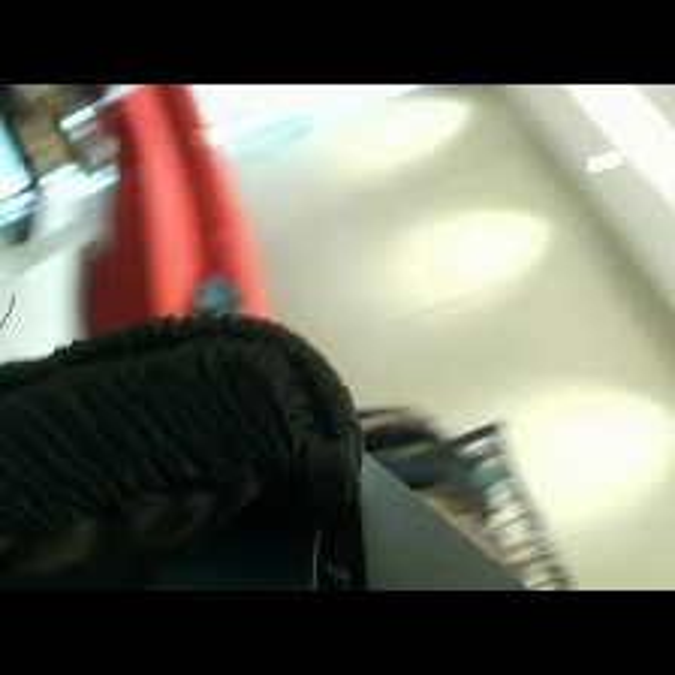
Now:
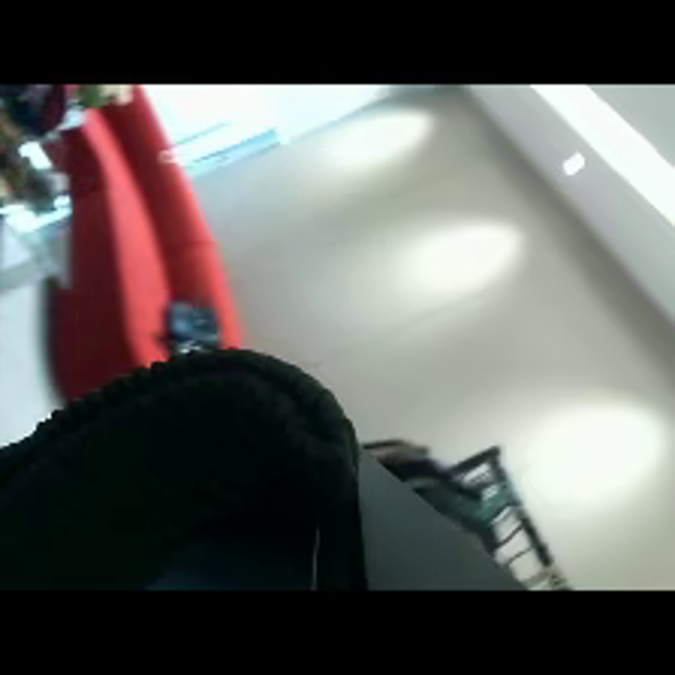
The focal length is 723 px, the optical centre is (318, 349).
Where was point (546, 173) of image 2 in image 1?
[574, 170]
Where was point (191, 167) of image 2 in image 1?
[228, 146]
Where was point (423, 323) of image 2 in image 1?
[441, 311]
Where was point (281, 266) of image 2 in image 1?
[306, 247]
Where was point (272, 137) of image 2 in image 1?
[309, 121]
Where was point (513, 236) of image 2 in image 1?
[537, 230]
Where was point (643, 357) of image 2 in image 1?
[657, 356]
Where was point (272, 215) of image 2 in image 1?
[301, 197]
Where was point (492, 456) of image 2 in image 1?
[494, 431]
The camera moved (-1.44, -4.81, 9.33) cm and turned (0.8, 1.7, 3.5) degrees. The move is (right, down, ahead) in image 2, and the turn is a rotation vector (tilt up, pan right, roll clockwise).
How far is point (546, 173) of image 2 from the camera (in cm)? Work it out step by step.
Same point in image 1: (574, 170)
Lens distortion: small
With the camera's turn undone = (574, 170) rotated by (-0.8, -1.7, -3.5) degrees = (538, 168)
Shift in x = 538 - 546 = -8 px, too small to triangulate
Depth: about 405.2 cm
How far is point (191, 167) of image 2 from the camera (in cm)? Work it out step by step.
Same point in image 1: (228, 146)
Lens distortion: small
With the camera's turn undone = (228, 146) rotated by (-0.8, -1.7, -3.5) degrees = (195, 162)
Shift in y = 162 - 167 = -5 px, too small to triangulate
Depth: about 436.7 cm
